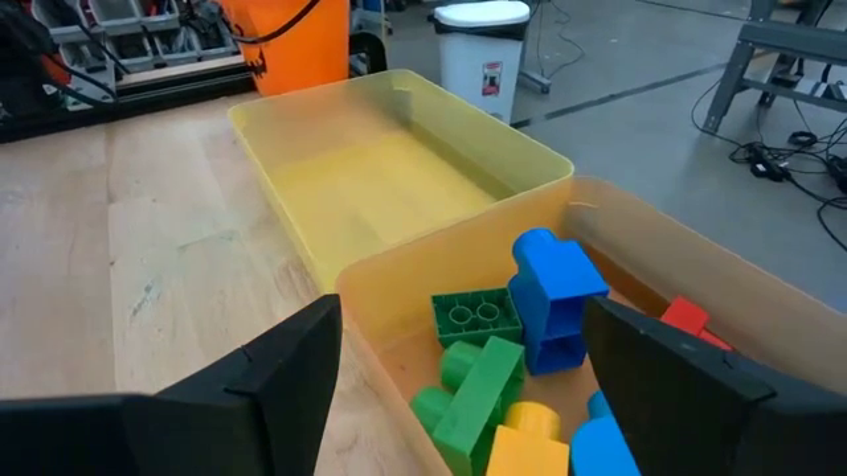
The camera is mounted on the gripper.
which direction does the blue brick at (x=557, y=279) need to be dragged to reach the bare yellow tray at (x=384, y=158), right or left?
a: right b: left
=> b
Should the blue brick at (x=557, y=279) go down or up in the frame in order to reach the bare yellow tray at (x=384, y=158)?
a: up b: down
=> a
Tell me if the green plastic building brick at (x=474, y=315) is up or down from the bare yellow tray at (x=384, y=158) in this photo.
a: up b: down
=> b
